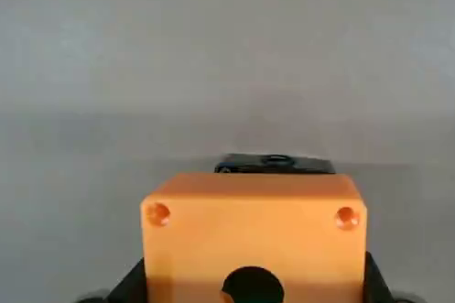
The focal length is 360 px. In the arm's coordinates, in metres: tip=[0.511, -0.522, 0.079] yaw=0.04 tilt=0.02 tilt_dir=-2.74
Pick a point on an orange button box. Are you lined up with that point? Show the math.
Orange button box: at (253, 265)
Where the gripper would land: (261, 260)
Error right in the picture: about 0.001 m
Error up in the picture: about 0.015 m
Picture right, in the arm's axes = (cos(yaw), sin(yaw)) = (cos(0.04), sin(0.04)) = (0.999, 0.040)
Picture up, in the arm's axes = (-sin(yaw), cos(yaw)) = (-0.040, 0.999)
Move = error right * picture right + error up * picture up = 0.001 * (0.999, 0.040) + 0.015 * (-0.040, 0.999) = (0.000, 0.015) m
New position = tip + move = (0.511, -0.522) + (0.000, 0.015) = (0.511, -0.507) m
Distance to move = sqrt(0.000^2 + 0.015^2) = 0.015 m
Lined up (within 0.02 m)? 0.015 < 0.02, so yes
